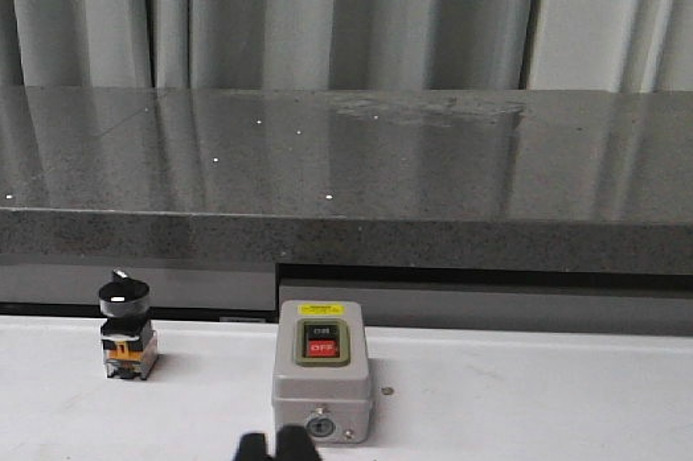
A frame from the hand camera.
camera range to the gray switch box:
37.7 centimetres
